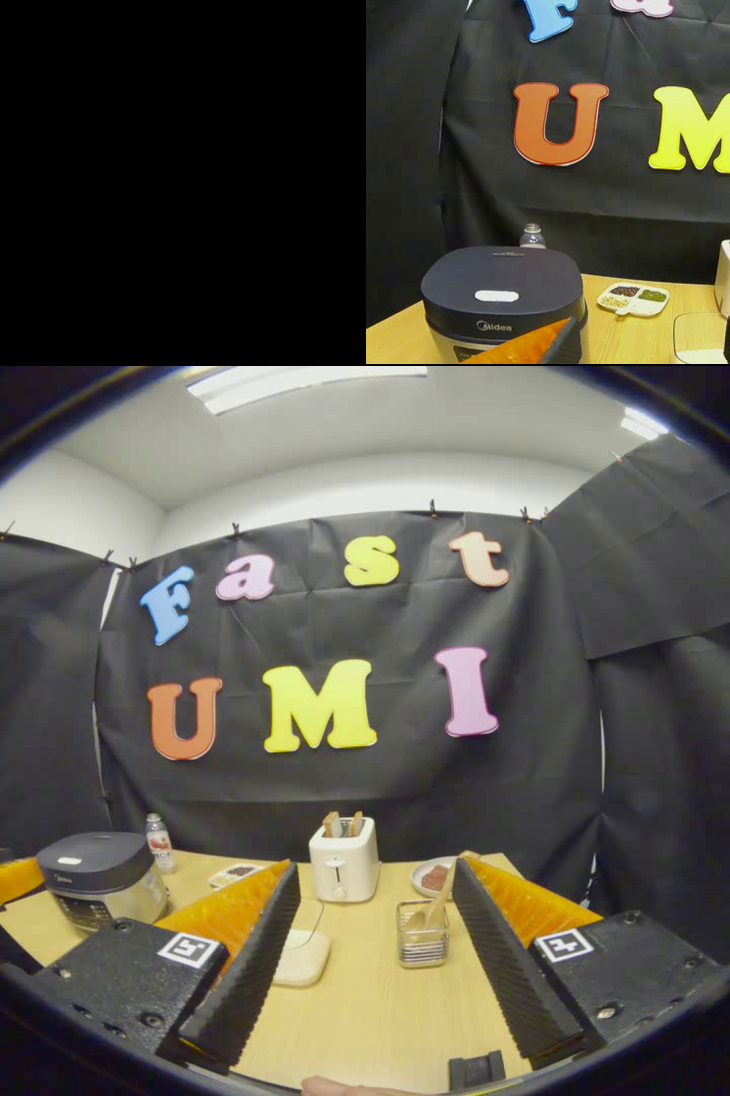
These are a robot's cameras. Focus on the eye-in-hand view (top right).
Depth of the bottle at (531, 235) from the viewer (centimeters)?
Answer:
About 74.7 centimeters
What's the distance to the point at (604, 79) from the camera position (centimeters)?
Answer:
About 95.1 centimeters
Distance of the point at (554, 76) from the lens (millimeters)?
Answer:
About 998 millimeters
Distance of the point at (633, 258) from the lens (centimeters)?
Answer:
About 91.0 centimeters
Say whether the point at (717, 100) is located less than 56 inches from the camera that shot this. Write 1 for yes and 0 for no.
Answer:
1
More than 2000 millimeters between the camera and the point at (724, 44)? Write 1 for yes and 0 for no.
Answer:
0
